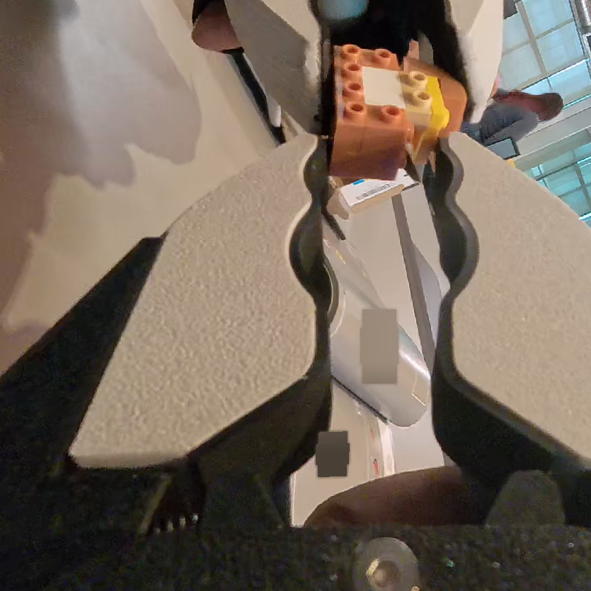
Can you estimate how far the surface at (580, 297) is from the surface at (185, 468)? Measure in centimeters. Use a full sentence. The surface at (185, 468) and the surface at (580, 297) are 5.7 centimeters apart.
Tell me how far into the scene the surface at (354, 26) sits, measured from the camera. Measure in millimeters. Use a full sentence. From the viewpoint of this photo, the surface at (354, 26) is 197 millimeters away.
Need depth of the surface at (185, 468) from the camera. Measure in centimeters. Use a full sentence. The camera is separated from the surface at (185, 468) by 7.0 centimeters.
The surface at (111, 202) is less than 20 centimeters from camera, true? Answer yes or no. No
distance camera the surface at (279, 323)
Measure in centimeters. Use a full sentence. The surface at (279, 323) is at a depth of 8.2 centimeters.
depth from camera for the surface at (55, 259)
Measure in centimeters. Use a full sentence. The surface at (55, 259) is at a depth of 21.3 centimeters.
